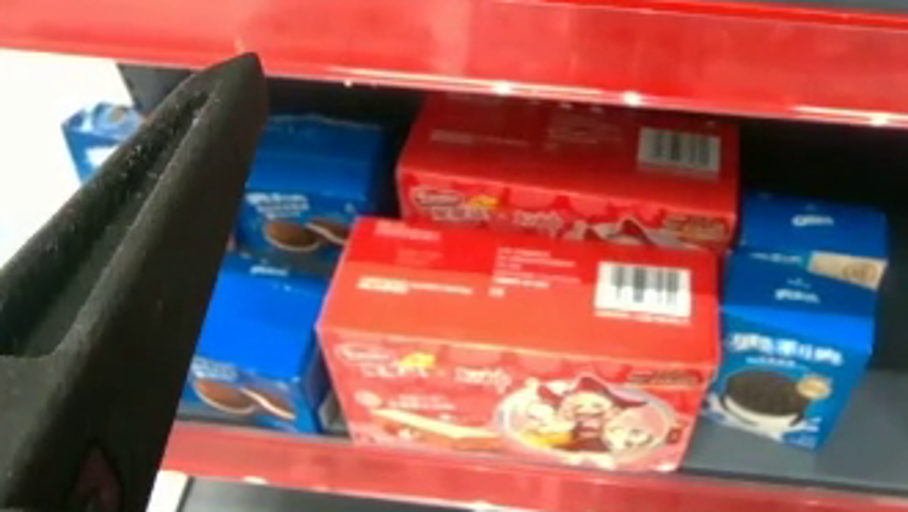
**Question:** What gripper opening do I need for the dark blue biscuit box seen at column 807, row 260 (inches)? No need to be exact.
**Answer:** 4 in

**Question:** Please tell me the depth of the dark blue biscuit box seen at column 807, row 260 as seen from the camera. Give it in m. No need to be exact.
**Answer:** 0.58 m

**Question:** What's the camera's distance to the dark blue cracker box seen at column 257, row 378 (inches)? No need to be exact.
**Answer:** 24 in

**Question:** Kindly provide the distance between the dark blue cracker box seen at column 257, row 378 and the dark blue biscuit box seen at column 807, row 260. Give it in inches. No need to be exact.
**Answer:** 15 in

